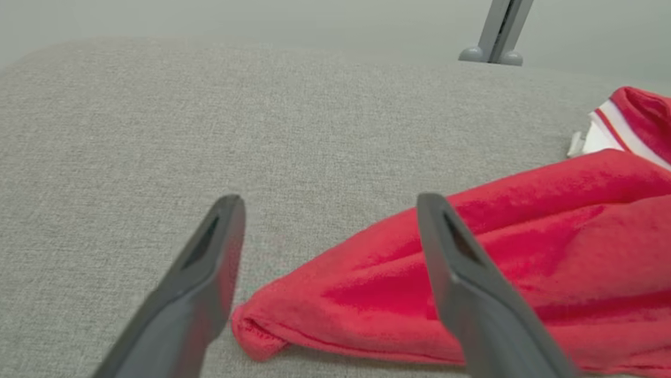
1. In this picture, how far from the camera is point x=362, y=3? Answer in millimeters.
about 679 millimeters
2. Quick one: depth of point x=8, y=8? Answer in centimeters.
about 69.6 centimeters
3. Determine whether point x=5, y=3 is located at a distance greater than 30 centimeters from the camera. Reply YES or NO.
YES
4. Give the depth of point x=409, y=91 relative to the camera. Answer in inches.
about 13.7 inches
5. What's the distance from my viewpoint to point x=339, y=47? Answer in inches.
about 28.7 inches
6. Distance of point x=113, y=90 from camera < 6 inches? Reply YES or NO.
NO
